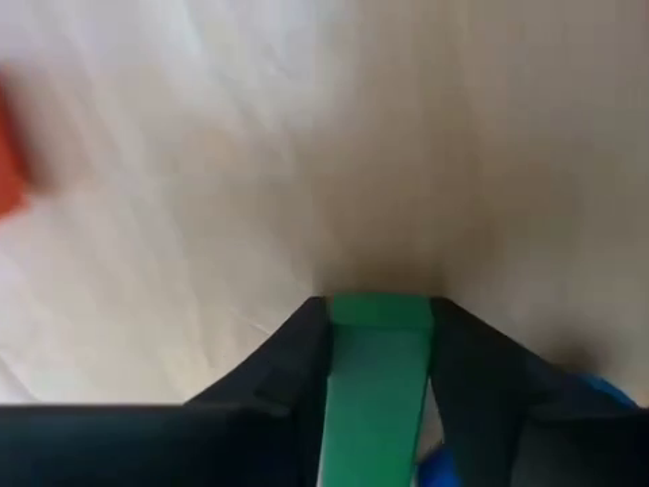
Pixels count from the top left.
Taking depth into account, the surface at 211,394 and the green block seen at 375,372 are 0.05 m apart.
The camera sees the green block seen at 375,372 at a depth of 0.10 m.
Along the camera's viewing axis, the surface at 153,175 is 0.10 m out.
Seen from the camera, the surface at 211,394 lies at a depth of 0.06 m.
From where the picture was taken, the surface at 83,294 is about 0.12 m away.
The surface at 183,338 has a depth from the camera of 0.12 m.
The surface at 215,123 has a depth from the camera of 0.10 m.
